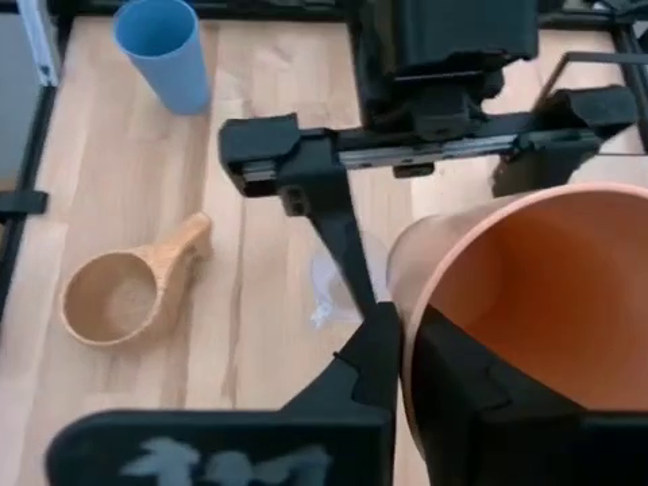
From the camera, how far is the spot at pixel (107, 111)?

It's about 53.2 centimetres away.

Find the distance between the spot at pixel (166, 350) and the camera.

About 43.8 centimetres.

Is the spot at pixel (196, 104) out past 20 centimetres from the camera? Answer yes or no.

yes

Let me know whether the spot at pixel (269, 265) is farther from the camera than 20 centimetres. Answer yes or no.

yes

